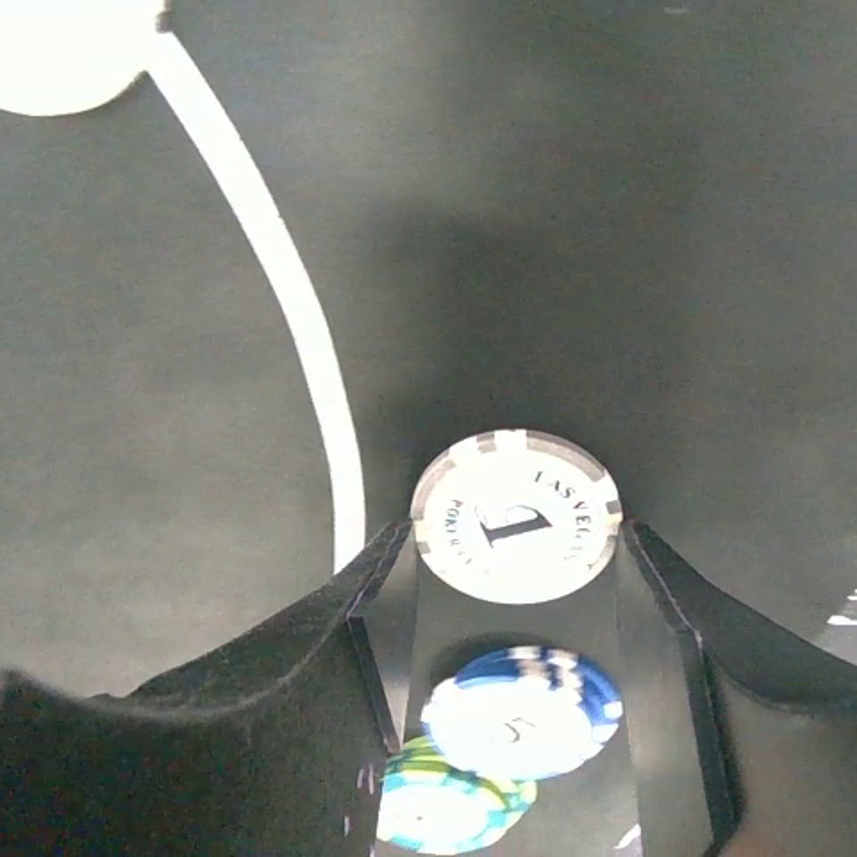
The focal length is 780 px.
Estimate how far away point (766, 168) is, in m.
0.112
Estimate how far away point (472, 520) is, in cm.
14.5
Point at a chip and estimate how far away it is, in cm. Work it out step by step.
Pixel: (515, 499)
Edges: (411, 516), (622, 516)
Size in pixels = 622 - 411 = 211 px
Physical size ≈ 4.0 cm
Depth = focal length × physical size / size in pixels = 780 × 4.0 / 211 = 14.8 cm
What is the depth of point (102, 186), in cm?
12.0
